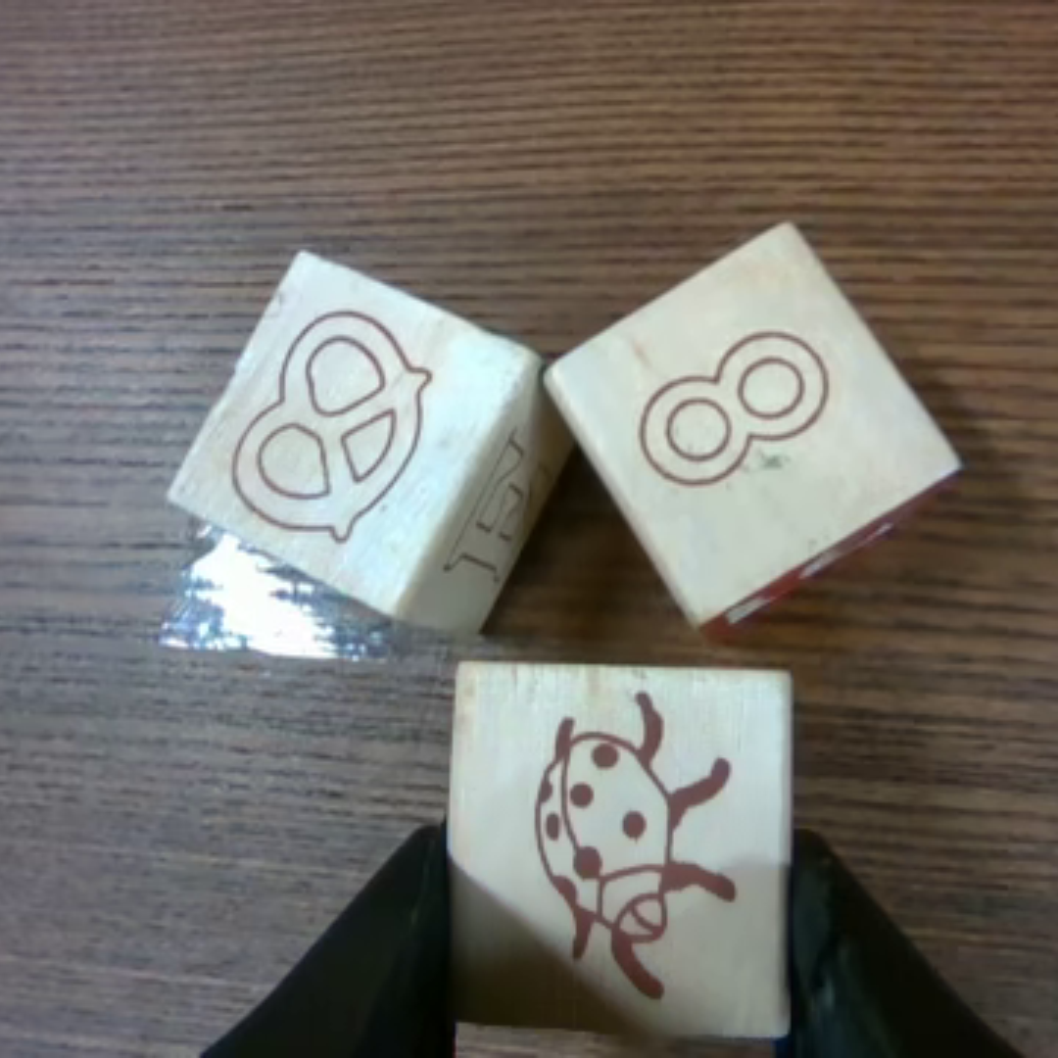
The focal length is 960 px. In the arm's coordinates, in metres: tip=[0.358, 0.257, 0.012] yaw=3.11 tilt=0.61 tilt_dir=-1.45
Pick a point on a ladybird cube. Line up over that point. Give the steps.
Ladybird cube: at (627, 809)
Where the gripper would land: (617, 877)
Gap right in the image ≈ 0.002 m
Gap up in the image ≈ 0.008 m
Image right, in the arm's axes = (cos(yaw), sin(yaw)) = (cos(3.11), sin(3.11)) = (-1.000, 0.032)
Image up, in the arm's axes = (-sin(yaw), cos(yaw)) = (-0.032, -1.000)
Move = gap right × image right + gap up × image up = 0.002 × (-1.000, 0.032) + 0.008 × (-0.032, -1.000) = (-0.002, -0.008) m
New position = tip + move = (0.358, 0.257) + (-0.002, -0.008) = (0.356, 0.249) m
Length of the move = √((-0.002)² + (-0.008)²) = 0.008 m
Lined up to begin with (within 0.02 m)? 0.008 < 0.02, so yes
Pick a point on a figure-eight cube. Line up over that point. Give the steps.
Figure-eight cube: at (750, 418)
Where the gripper would land: (617, 877)
Gap right in the image ≈ 0.014 m
Gap up in the image ≈ 0.044 m
Image right, in the arm's axes = (cos(yaw), sin(yaw)) = (cos(3.11), sin(3.11)) = (-1.000, 0.032)
Image up, in the arm's axes = (-sin(yaw), cos(yaw)) = (-0.032, -1.000)
Move = gap right × image right + gap up × image up = 0.014 × (-1.000, 0.032) + 0.044 × (-0.032, -1.000) = (-0.015, -0.044) m
New position = tip + move = (0.358, 0.257) + (-0.015, -0.044) = (0.343, 0.213) m
Length of the move = √((-0.015)² + (-0.044)²) = 0.046 m
Lined up to begin with (within 0.02 m)? 0.046 ≥ 0.02, so no
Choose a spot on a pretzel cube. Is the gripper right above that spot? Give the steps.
Pretzel cube: at (362, 436)
Where the gripper would land: (617, 877)
Gap right in the image ≈ -0.025 m
Gap up in the image ≈ 0.043 m
Image right, in the arm's axes = (cos(yaw), sin(yaw)) = (cos(3.11), sin(3.11)) = (-1.000, 0.032)
Image up, in the arm's axes = (-sin(yaw), cos(yaw)) = (-0.032, -1.000)
Move = gap right × image right + gap up × image up = -0.025 × (-1.000, 0.032) + 0.043 × (-0.032, -1.000) = (0.024, -0.044) m
New position = tip + move = (0.358, 0.257) + (0.024, -0.044) = (0.382, 0.213) m
Length of the move = √(0.024² + (-0.044)²) = 0.050 m
Lined up (within 0.02 m)? 0.050 ≥ 0.02, so no
